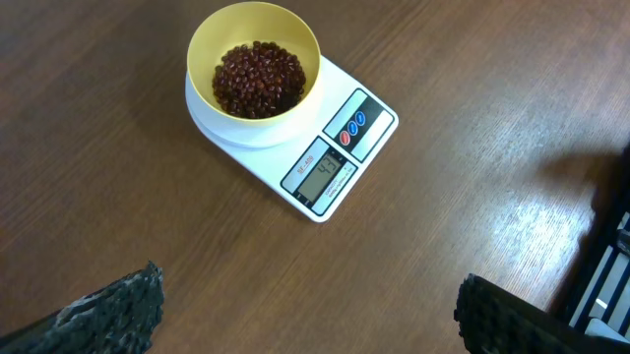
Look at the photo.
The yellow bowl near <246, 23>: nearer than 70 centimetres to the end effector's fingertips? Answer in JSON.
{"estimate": true}
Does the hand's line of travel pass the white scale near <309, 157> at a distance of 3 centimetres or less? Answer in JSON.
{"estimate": false}
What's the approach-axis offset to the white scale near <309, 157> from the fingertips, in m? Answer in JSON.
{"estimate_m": 0.241}
